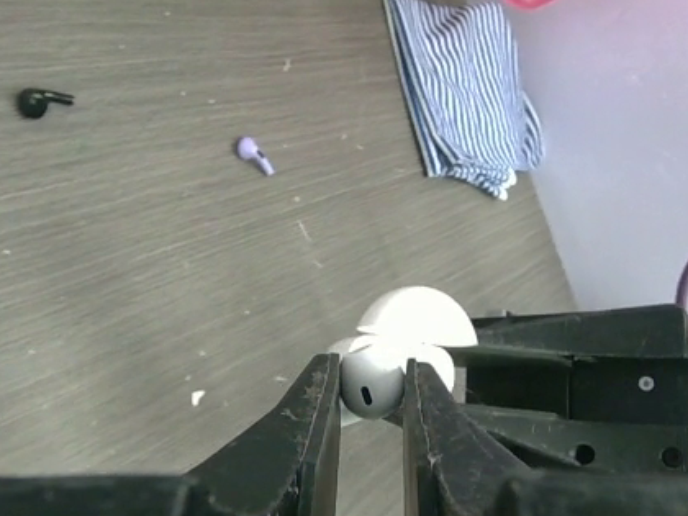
(1) How far does pixel x=117, y=448 lie from the point of view of this shot (m)? Round it.
Solution: 0.35 metres.
(2) For this image, determine the depth of pixel x=310, y=105. Answer in m. Round it.
Solution: 0.52 metres.
(3) how far is it pixel x=290, y=118 to pixel x=310, y=105
Answer in m. Round it.
Solution: 0.03 metres.
(4) Judging by depth only, is pixel x=223, y=254 nearer to the viewer than pixel x=444, y=395? Reply YES or NO.
Solution: NO.
(5) At what distance from the camera does pixel x=290, y=118 appear (m)? Round it.
Solution: 0.50 metres.
(6) Less than 0.7 metres from the camera: is that where pixel x=251, y=251 is? Reply YES or NO.
Solution: YES.
